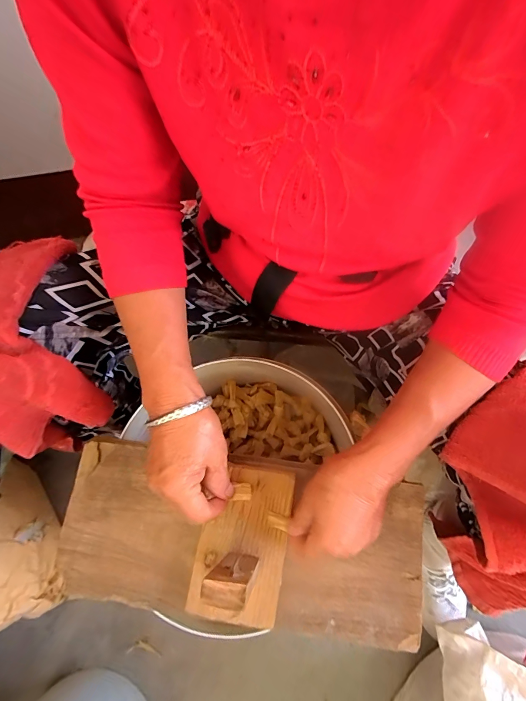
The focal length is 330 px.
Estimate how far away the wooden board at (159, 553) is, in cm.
34.8
